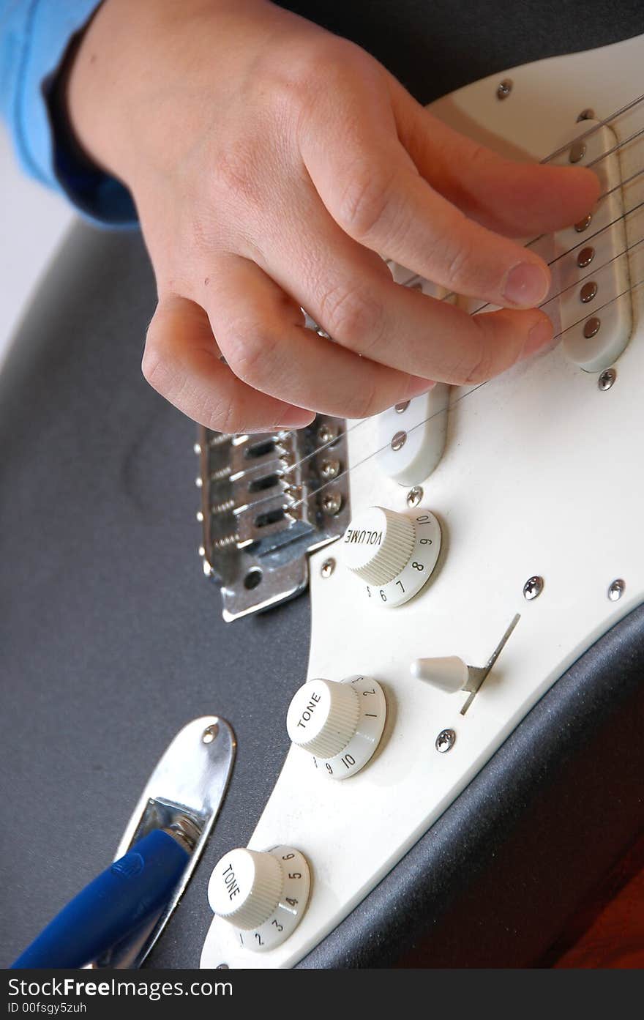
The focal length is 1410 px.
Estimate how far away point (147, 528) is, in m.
0.420
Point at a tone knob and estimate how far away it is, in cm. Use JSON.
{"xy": [337, 722], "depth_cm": 29.3}
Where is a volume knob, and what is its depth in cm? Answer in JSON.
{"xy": [391, 552], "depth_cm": 30.4}
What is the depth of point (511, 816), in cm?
27.0
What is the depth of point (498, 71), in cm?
33.6
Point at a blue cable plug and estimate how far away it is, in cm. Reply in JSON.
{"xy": [111, 905], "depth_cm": 32.3}
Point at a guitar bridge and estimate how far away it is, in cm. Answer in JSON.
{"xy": [270, 508], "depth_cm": 36.5}
